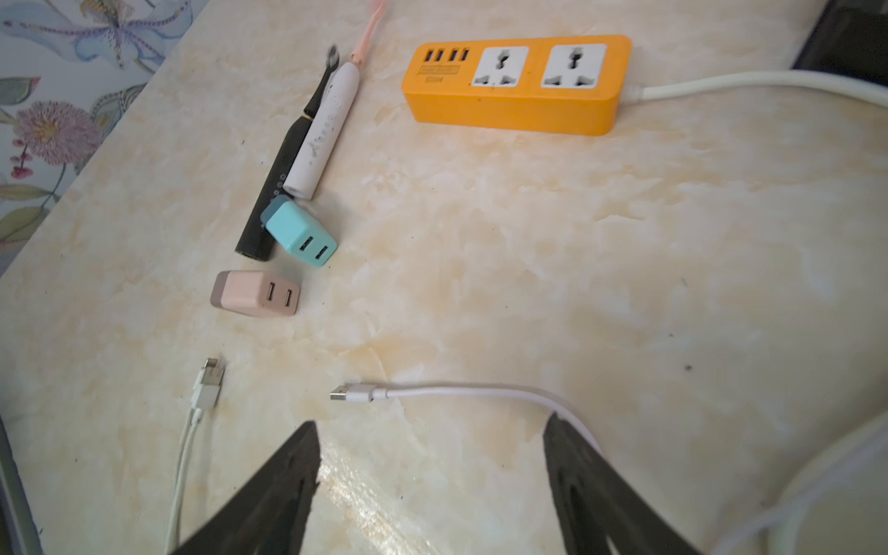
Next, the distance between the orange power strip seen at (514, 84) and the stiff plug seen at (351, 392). approximately 226 mm
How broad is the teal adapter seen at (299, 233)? approximately 30 mm
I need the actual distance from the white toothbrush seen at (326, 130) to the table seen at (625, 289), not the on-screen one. approximately 268 mm
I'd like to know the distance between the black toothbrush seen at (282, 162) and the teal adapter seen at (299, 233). approximately 99 mm
